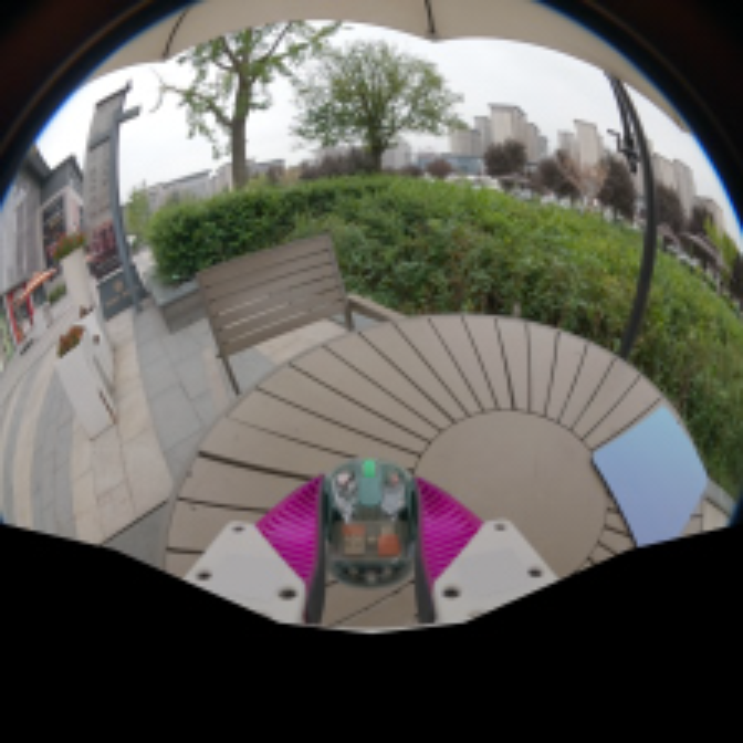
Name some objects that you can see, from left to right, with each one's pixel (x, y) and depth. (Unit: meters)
brown slatted chair: [250, 300], 0.852 m
green tree: [509, 157], 4.208 m

